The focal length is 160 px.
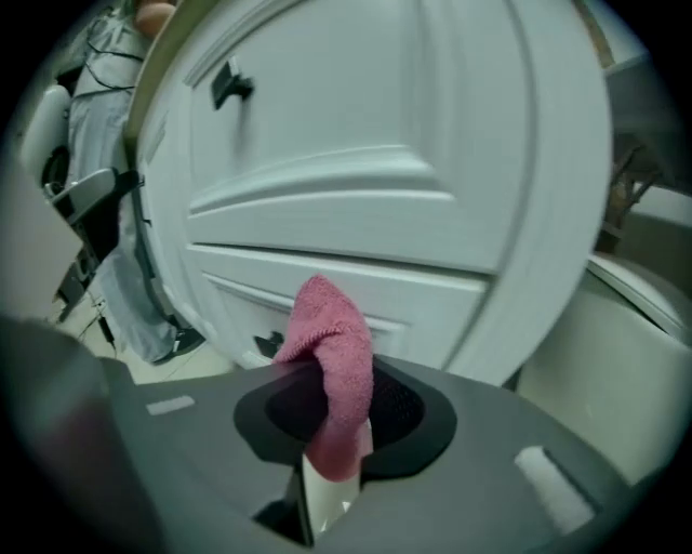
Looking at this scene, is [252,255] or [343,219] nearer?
[343,219]

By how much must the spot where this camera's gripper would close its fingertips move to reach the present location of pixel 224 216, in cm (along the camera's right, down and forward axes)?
(-9.2, -9.9, 0.3)

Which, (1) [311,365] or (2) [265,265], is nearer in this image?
(1) [311,365]

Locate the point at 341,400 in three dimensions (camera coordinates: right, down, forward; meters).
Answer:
(-0.003, 0.073, 0.081)

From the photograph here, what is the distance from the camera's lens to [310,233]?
8.7 cm

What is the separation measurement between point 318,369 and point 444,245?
89mm

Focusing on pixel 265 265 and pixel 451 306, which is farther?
pixel 265 265

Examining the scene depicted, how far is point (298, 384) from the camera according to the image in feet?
0.226

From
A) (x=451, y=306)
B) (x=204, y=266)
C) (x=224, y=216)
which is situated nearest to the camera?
(x=451, y=306)

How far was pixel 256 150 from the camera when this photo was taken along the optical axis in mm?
79

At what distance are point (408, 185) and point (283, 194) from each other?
0.066m

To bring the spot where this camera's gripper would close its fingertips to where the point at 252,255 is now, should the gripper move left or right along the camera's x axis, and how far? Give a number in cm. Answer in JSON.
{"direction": "left", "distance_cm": 6.5}

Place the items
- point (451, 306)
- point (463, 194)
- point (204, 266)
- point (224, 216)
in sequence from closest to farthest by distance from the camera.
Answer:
point (463, 194) < point (451, 306) < point (224, 216) < point (204, 266)

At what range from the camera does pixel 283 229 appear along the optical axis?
92mm

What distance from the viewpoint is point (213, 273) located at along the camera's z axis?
0.150 metres

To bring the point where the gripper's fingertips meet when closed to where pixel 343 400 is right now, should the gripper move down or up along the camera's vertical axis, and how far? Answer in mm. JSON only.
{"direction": "down", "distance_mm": 20}

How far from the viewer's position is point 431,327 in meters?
0.086

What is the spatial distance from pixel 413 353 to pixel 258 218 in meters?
0.147

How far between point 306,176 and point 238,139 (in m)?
0.067

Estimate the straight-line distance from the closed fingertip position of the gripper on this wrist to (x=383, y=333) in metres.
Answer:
0.035

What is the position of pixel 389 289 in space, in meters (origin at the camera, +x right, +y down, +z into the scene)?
(0.023, 0.008, 0.084)

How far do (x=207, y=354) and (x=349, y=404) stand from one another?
2.160 ft

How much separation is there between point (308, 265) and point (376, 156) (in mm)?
68

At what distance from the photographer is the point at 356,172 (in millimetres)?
66

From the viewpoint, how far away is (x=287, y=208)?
0.282ft

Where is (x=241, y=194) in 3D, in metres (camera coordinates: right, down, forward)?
(-0.072, -0.055, 0.094)

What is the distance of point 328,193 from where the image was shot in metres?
0.075
